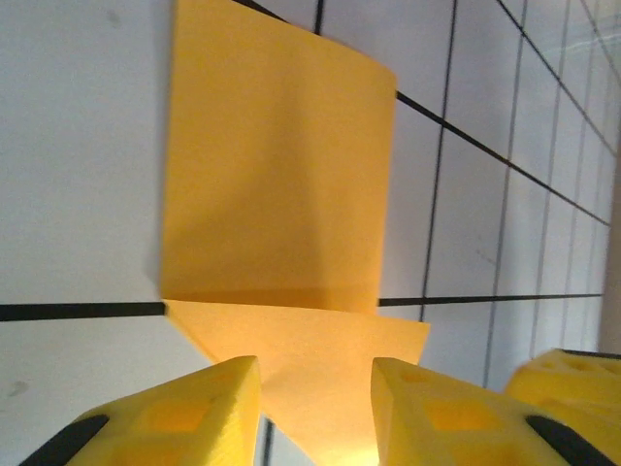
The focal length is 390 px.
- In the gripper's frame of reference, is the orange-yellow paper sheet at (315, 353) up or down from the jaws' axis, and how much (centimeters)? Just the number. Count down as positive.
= 3.4
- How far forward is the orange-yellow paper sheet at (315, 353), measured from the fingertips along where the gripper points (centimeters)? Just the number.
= 4.3
